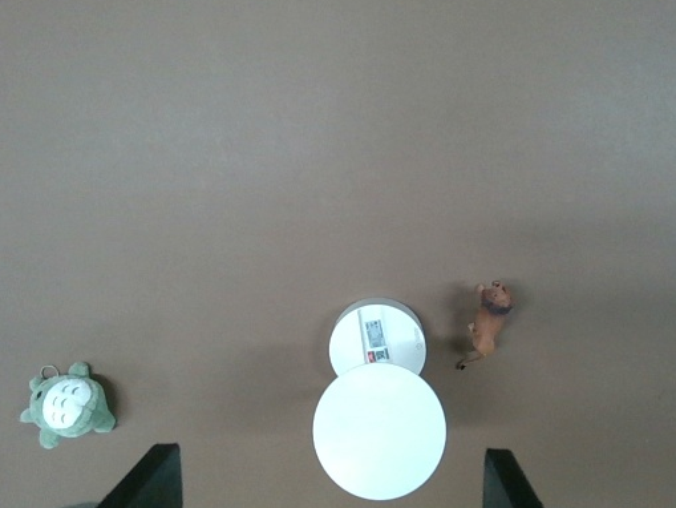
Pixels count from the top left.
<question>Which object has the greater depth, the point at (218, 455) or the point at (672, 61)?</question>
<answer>The point at (218, 455).</answer>
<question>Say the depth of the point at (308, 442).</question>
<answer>About 681 mm.</answer>
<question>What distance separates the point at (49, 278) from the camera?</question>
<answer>About 676 mm.</answer>
